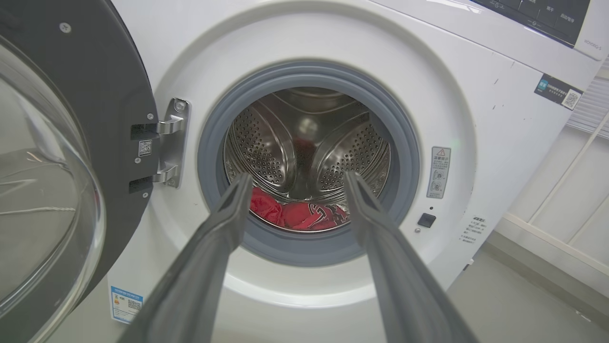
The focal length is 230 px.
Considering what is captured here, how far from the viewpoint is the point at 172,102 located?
12.95 inches

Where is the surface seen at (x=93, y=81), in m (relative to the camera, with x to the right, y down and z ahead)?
(-0.195, -0.079, 0.213)

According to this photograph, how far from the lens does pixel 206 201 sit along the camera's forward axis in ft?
1.268

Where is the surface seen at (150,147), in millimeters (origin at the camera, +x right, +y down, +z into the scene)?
(-194, -23, 298)

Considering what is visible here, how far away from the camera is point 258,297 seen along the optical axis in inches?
17.42

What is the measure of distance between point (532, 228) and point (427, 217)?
5.137 ft

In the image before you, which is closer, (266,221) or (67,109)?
(67,109)

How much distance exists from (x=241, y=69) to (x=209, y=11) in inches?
2.87

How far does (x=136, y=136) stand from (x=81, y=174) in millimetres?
110

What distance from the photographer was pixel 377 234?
0.235ft

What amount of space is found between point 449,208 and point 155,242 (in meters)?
0.491

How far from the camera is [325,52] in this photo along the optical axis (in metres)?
0.298

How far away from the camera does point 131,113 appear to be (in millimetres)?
258

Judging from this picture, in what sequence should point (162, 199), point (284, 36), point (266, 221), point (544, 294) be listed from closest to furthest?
point (284, 36)
point (162, 199)
point (266, 221)
point (544, 294)

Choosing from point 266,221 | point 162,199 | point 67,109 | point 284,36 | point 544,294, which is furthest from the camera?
point 544,294

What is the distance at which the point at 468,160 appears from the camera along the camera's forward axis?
0.330 metres

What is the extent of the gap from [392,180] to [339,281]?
0.215 m

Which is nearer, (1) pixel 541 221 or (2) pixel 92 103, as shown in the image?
(2) pixel 92 103

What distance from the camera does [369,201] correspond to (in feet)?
0.290

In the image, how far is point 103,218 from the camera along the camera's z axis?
7.39 inches

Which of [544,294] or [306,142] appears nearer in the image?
[306,142]

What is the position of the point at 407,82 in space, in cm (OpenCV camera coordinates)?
(13.8, -10.9, 30.6)

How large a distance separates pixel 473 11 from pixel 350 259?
39.6 cm
